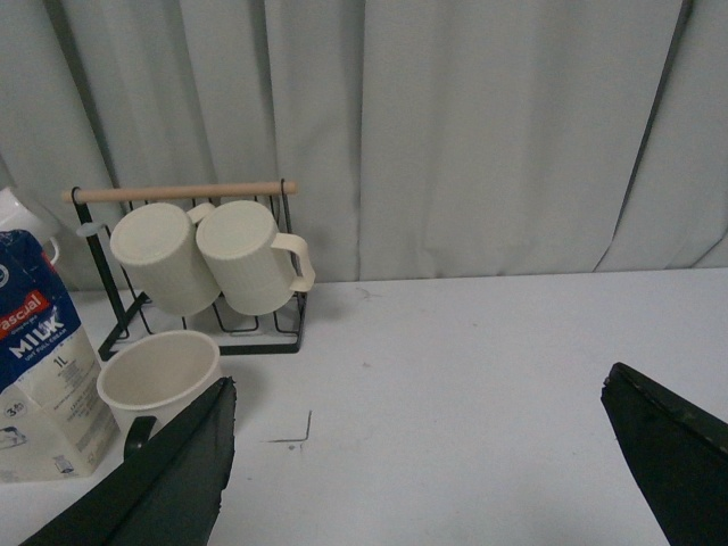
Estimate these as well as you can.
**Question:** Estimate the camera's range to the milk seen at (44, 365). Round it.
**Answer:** 0.34 metres.

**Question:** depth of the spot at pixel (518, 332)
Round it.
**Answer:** 0.53 metres.

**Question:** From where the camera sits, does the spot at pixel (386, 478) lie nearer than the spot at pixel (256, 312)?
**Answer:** Yes.

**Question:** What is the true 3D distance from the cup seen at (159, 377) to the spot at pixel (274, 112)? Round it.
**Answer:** 0.28 metres.

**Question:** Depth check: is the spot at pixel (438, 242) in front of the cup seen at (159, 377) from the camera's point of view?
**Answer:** No.

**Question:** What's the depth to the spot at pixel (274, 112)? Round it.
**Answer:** 0.47 metres.

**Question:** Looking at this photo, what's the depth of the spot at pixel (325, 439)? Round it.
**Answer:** 0.40 metres.

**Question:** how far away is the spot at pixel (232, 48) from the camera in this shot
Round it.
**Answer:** 0.43 metres.

